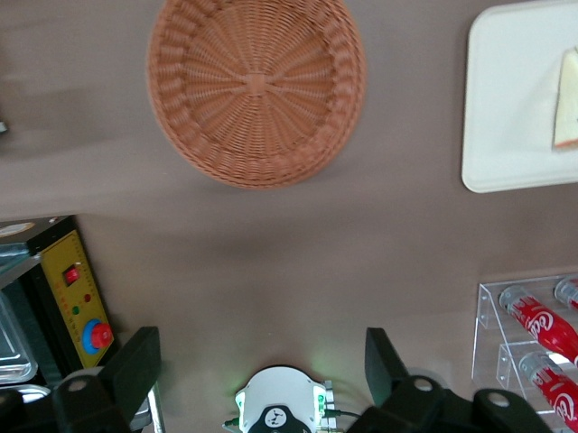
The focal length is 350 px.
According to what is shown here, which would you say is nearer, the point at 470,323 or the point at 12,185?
the point at 12,185

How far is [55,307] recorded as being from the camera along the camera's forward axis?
0.517 metres

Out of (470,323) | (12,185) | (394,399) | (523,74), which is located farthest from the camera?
(470,323)

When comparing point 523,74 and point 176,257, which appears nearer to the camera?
point 523,74

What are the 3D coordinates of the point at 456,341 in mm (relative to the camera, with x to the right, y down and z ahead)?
(326, 238, 688)

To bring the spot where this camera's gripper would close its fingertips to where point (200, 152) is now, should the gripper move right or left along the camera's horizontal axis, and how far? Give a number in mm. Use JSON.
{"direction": "left", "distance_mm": 123}

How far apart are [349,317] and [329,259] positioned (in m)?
0.133

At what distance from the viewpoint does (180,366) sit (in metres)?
0.710

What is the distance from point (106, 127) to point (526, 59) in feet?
2.087

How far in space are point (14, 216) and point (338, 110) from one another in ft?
1.857

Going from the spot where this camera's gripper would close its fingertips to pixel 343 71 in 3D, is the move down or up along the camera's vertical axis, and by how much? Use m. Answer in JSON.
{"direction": "up", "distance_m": 0.258}

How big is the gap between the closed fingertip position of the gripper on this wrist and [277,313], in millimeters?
516

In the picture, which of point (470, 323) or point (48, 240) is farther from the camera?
point (470, 323)

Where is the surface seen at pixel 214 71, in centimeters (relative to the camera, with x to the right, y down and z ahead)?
(-11.1, -21.5, 50.2)

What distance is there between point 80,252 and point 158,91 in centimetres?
31.5

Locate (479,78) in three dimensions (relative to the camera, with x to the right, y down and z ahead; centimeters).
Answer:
(27.8, -21.1, 51.5)

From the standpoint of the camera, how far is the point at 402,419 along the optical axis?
8.6 cm

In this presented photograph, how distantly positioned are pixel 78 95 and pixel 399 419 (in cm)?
60.9

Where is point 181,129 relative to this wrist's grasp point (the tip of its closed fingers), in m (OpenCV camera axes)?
(-0.148, -0.185, 0.342)

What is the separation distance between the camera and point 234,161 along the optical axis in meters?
0.534

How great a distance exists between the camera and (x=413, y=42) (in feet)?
1.638

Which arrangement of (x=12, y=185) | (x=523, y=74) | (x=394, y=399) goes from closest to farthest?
(x=394, y=399)
(x=523, y=74)
(x=12, y=185)

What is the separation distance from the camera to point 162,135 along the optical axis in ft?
1.788

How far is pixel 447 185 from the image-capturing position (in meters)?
0.575

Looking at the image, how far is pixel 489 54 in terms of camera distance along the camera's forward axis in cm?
50.4

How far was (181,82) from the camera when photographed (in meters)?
0.499

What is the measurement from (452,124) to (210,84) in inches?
14.63
